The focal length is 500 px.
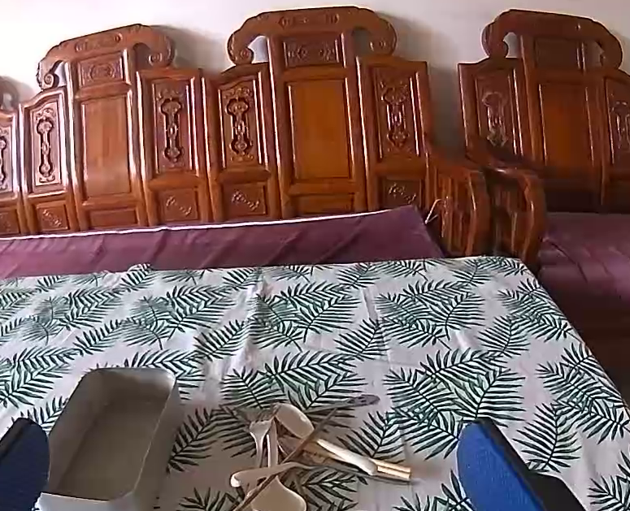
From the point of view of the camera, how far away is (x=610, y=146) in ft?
4.748

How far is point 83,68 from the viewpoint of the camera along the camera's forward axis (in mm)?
1498

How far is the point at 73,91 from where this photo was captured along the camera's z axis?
1.519 metres

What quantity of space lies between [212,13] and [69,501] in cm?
150.1

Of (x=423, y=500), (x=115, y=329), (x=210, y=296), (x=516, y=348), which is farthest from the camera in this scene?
(x=210, y=296)

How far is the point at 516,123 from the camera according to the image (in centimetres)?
147.0

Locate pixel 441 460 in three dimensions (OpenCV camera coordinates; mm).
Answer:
(136, 209, 479)

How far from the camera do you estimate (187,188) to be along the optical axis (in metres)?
1.559

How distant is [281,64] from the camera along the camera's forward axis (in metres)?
1.480

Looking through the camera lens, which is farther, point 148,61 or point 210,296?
point 148,61

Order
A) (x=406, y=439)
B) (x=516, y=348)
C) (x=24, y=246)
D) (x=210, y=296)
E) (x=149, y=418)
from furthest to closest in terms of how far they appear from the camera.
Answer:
1. (x=24, y=246)
2. (x=210, y=296)
3. (x=516, y=348)
4. (x=149, y=418)
5. (x=406, y=439)

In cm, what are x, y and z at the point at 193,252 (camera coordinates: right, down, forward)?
(-32.5, -1.0, 132.3)

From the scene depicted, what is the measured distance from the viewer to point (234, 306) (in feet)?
2.655

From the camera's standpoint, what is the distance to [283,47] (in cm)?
146.7

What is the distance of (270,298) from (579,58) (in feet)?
4.407

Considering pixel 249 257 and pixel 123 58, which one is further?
pixel 123 58

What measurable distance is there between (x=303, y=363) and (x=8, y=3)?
1.740 metres

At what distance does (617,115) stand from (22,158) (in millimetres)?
2087

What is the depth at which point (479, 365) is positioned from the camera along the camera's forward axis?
0.628m

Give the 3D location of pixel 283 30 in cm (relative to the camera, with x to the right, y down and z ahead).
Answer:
(-8.3, -70.1, 144.9)

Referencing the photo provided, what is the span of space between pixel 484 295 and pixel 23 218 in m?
1.572

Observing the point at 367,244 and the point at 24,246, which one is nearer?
the point at 367,244

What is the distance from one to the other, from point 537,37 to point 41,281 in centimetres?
158.4
